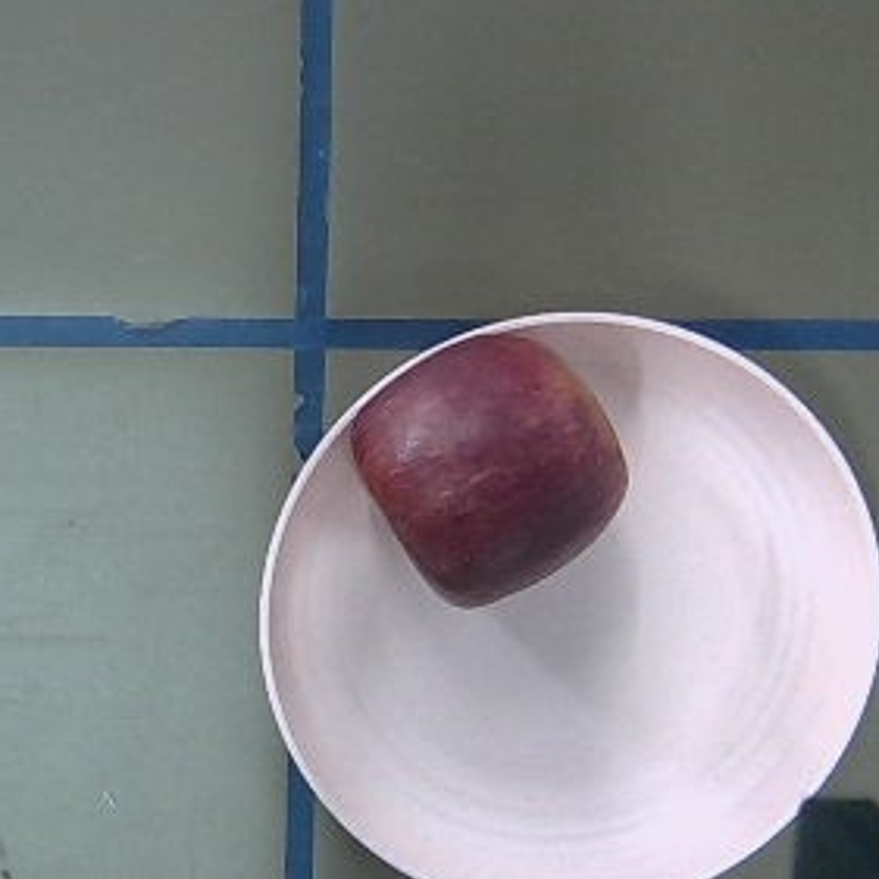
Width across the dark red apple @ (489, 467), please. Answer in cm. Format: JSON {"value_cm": 6.9}
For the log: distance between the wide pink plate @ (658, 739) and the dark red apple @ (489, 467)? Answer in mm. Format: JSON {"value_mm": 146}
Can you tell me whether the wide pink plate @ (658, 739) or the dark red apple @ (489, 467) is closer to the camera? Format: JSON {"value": "dark red apple"}
